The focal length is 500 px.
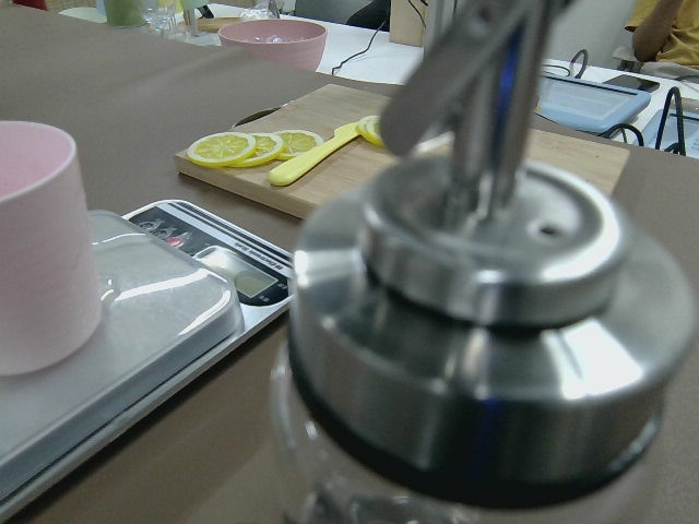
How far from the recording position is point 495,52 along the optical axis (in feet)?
0.28

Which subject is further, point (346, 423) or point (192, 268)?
point (192, 268)

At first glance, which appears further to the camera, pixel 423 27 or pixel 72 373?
pixel 423 27

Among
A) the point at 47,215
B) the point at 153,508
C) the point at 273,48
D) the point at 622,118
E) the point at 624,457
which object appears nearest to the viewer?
the point at 624,457

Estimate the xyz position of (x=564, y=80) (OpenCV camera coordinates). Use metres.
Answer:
(0.382, -0.323, 0.903)

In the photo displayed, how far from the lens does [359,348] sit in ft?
0.40

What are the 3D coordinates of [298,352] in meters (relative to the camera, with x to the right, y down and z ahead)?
(-0.015, 0.026, 0.141)

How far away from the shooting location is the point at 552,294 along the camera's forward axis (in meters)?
0.12

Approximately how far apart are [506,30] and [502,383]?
0.07m

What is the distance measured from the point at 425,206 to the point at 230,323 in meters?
0.15

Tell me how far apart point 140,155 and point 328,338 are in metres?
0.41

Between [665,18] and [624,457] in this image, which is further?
[665,18]

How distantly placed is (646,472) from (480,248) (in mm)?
166

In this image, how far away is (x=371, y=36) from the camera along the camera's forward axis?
4.225ft

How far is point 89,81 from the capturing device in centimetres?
64.0

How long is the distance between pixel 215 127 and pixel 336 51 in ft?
2.42

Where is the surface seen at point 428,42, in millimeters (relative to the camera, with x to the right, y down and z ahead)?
(84, -237, 547)

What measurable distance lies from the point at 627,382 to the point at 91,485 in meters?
0.21

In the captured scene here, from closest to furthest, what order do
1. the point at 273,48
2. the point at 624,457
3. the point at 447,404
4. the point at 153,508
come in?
the point at 447,404, the point at 624,457, the point at 153,508, the point at 273,48

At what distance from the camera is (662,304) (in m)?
0.17

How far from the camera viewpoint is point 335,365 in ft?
0.42

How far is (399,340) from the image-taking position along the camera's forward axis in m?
0.12

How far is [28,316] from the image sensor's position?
190 mm
